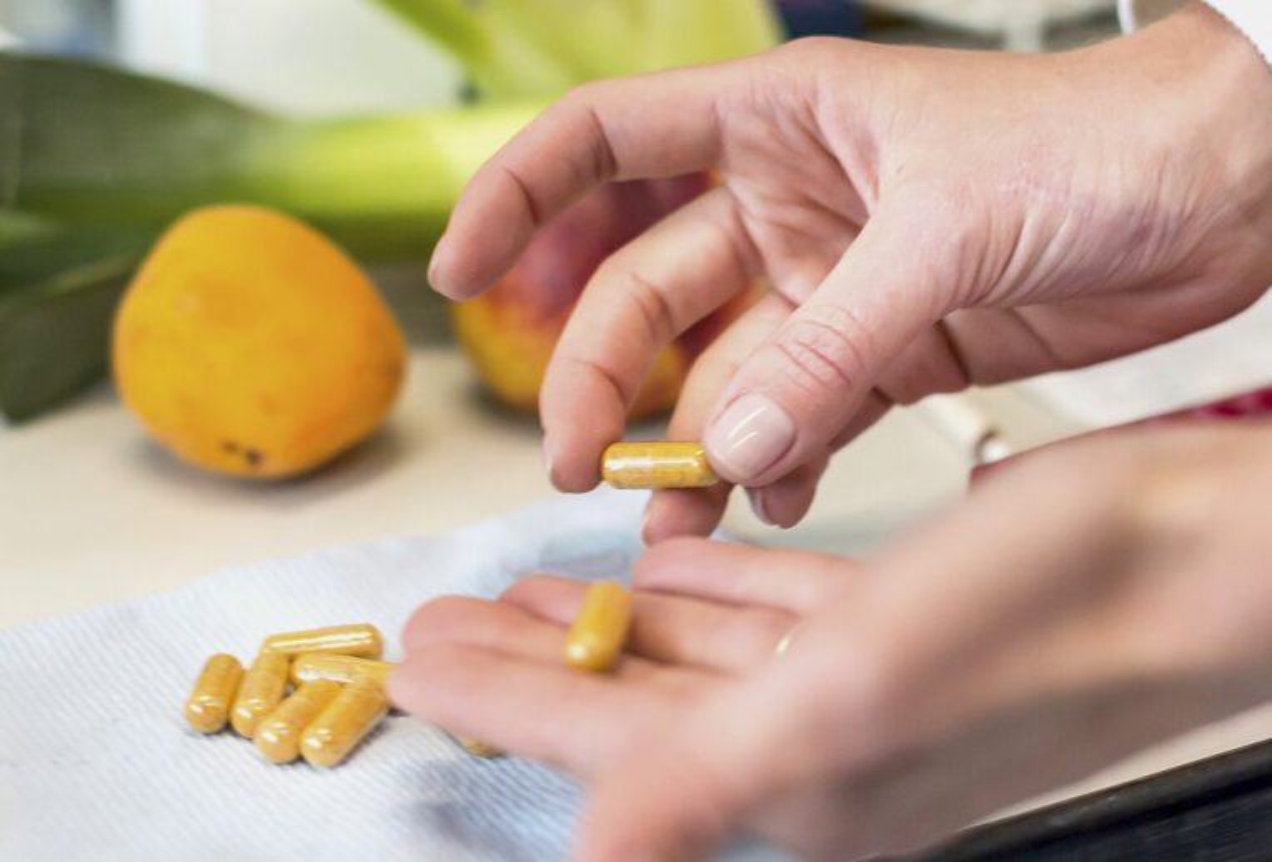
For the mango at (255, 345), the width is 6.6 cm.
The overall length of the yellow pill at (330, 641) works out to 2.4 cm.
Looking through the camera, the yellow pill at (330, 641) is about 47.1 cm away.
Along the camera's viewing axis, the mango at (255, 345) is 53.8 cm out.
